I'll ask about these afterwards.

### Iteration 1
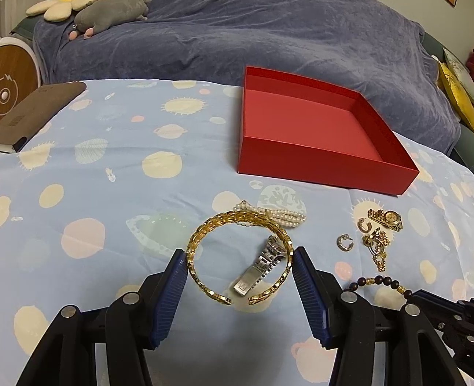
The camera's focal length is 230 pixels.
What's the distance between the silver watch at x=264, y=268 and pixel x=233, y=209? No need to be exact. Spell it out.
Six centimetres

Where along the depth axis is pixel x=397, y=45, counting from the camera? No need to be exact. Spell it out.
Ninety-one centimetres


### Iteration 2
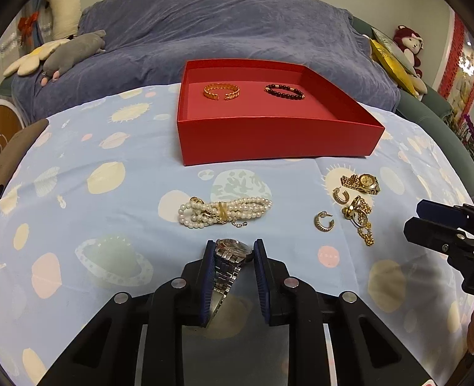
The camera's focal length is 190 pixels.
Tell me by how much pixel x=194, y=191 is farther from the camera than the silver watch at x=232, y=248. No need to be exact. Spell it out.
Four centimetres

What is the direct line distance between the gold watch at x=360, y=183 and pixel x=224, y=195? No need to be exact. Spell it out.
Fifteen centimetres

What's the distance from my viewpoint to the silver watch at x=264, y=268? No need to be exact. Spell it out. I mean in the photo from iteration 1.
Seventeen centimetres

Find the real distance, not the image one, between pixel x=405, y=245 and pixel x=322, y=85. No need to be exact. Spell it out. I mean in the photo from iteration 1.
Thirty-two centimetres


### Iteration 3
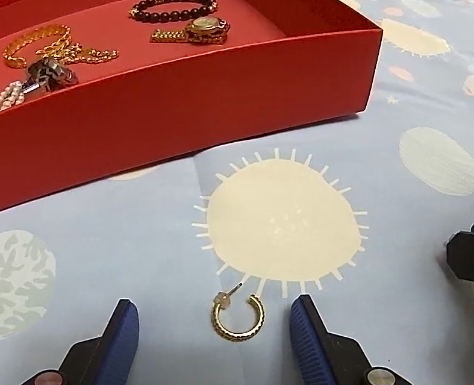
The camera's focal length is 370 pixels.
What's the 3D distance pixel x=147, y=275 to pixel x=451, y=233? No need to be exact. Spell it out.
Thirteen centimetres

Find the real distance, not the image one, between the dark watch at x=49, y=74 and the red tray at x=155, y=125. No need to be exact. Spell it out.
Eleven centimetres

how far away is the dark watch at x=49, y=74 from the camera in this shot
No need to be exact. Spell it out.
Twenty-one centimetres

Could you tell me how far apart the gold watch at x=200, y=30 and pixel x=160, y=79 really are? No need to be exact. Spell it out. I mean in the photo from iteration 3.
Eleven centimetres

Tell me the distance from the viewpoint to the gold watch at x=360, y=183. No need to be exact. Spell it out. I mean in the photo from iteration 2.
Eighteen centimetres

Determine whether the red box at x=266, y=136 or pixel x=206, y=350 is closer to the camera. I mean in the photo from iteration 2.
Pixel x=206, y=350

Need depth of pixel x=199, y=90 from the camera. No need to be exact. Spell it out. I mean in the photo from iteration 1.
Thirty-seven centimetres

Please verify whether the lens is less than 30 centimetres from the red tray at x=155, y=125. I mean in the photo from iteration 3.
Yes

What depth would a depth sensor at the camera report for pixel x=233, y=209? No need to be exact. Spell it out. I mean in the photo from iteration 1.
Twenty-one centimetres

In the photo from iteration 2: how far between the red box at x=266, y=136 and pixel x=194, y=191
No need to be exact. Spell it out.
Eight centimetres

